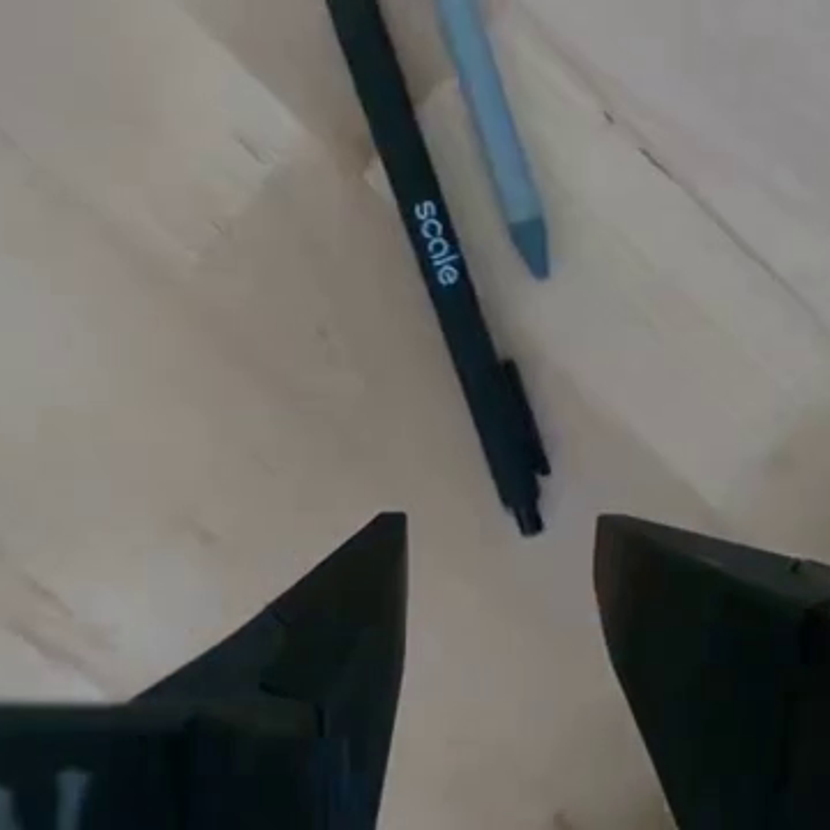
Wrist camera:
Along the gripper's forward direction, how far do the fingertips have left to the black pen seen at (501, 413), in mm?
67

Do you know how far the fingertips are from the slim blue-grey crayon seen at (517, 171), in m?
0.091

